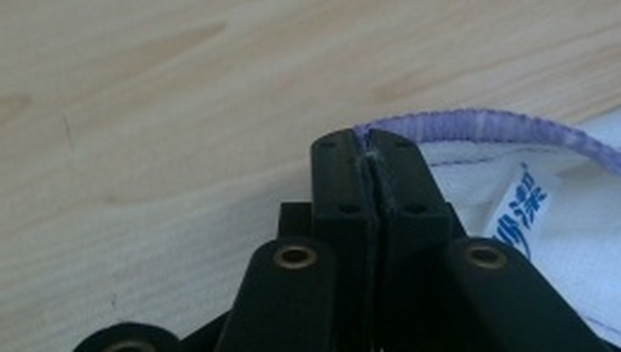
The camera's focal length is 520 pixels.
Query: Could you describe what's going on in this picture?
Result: A black gripper with its jaws nearly closed is at the purple edge of a white cloth. The cloth has a small white label with blue printing, and it lies on a pale wood-grain surface.
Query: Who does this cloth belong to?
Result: Can't tell from the photo.
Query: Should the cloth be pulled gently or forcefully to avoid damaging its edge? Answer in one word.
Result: Gently
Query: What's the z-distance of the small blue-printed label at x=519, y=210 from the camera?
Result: 13.9cm
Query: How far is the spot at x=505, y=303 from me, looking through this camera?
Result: 6.4cm
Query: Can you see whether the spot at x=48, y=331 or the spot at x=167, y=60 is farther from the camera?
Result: the spot at x=167, y=60
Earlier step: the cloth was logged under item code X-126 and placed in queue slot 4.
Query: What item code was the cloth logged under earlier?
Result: The cloth was logged under item code X-126.
